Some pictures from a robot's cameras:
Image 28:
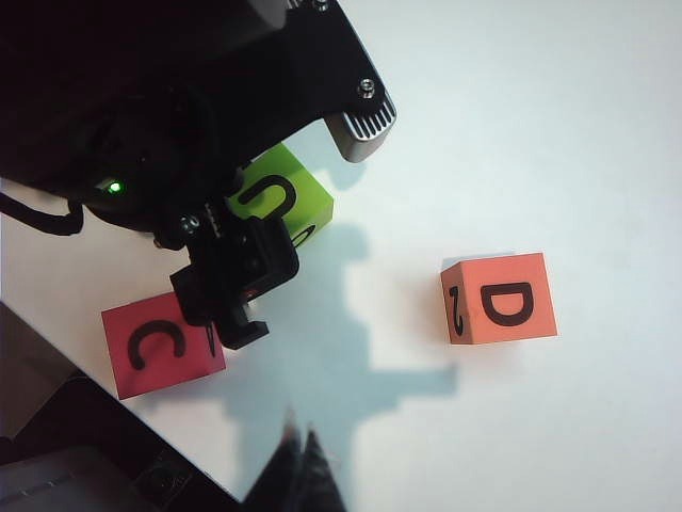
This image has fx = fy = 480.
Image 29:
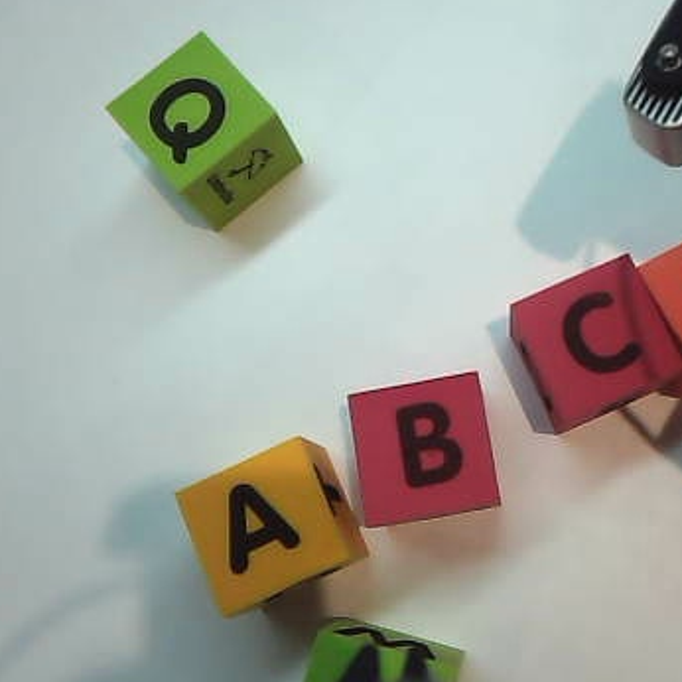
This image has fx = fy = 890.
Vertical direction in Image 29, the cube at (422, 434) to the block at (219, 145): up.
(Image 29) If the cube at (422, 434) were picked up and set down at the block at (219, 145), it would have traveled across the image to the left.
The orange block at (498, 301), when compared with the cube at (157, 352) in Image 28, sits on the right.
